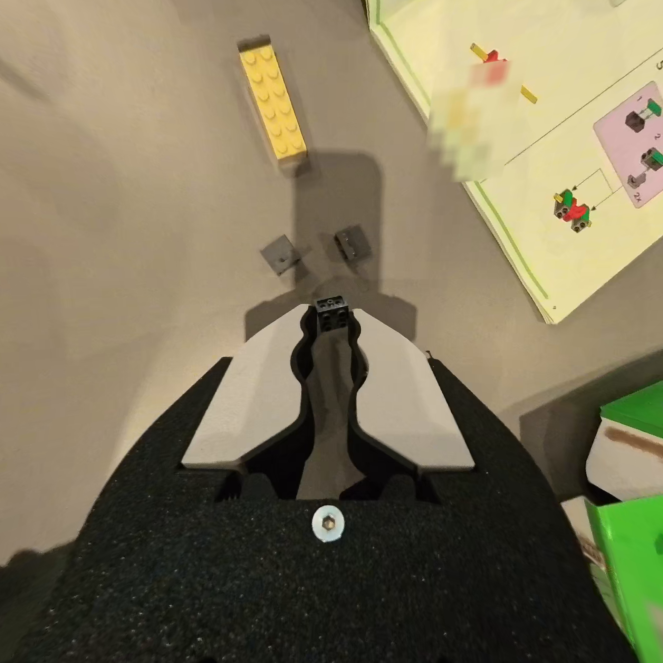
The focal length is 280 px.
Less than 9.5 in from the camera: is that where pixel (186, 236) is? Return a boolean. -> True
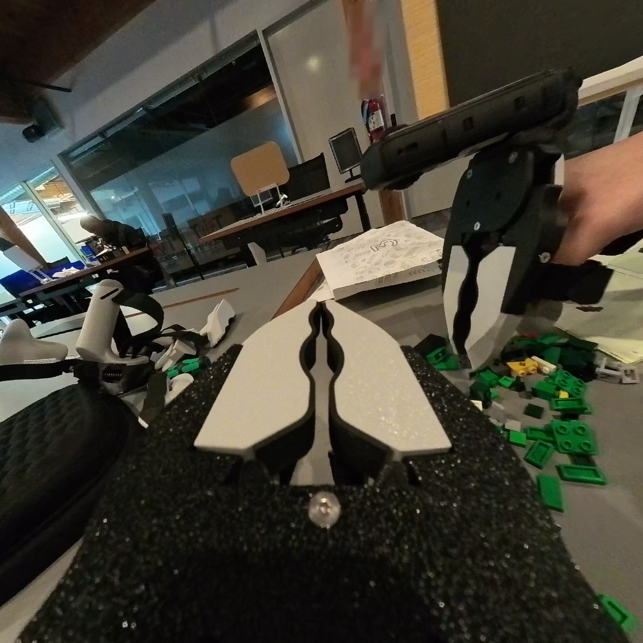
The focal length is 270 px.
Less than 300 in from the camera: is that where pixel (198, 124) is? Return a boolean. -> True
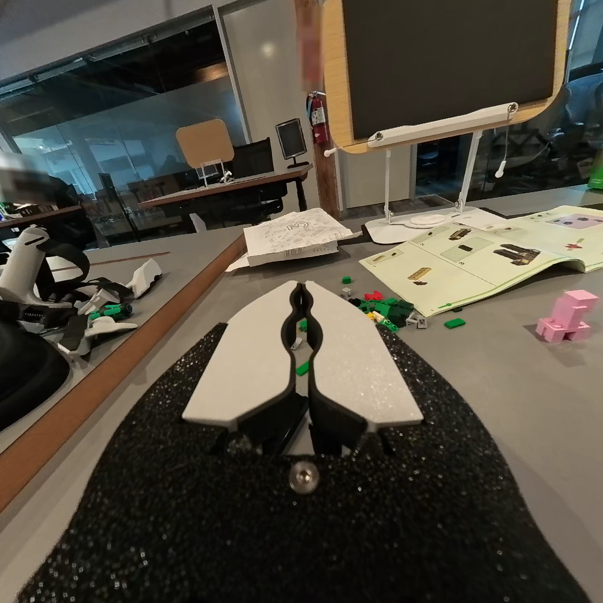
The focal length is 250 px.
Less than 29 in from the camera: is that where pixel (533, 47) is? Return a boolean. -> True
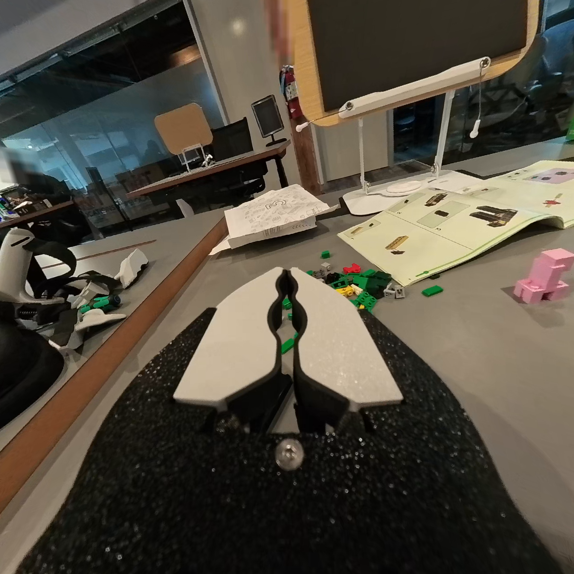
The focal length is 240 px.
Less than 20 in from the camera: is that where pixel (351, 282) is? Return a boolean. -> True
